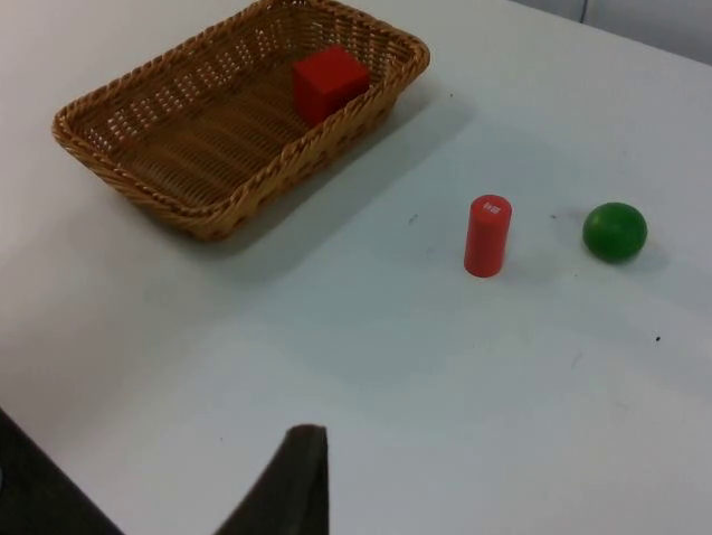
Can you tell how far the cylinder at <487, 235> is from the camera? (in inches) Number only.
18.7
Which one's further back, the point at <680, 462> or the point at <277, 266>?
point at <277, 266>
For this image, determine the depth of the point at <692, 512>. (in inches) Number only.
15.2
